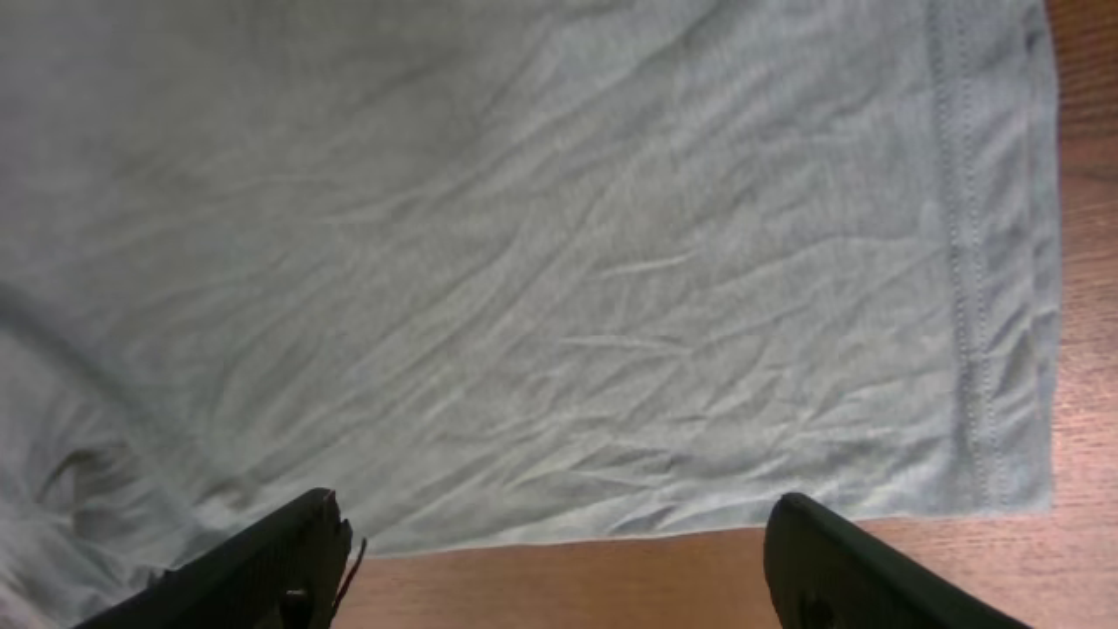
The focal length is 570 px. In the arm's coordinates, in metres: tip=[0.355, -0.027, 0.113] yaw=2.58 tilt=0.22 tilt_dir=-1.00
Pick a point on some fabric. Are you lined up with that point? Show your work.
Fabric: at (577, 269)
Where the gripper would land: (622, 299)
Error right in the image: about -0.017 m
Error up in the image: about 0.010 m
Image right, in the arm's axes = (cos(yaw), sin(yaw)) = (cos(2.58), sin(2.58)) = (-0.846, 0.533)
Image up, in the arm's axes = (-sin(yaw), cos(yaw)) = (-0.533, -0.846)
Move = error right * image right + error up * image up = -0.017 * (-0.846, 0.533) + 0.010 * (-0.533, -0.846) = (0.009, -0.018) m
New position = tip + move = (0.355, -0.027) + (0.009, -0.018) = (0.364, -0.045) m
Distance to move = sqrt(0.009^2 + (-0.018)^2) = 0.02012 m
Lined up (within 0.02 m)? 0.02012 >= 0.02, so no
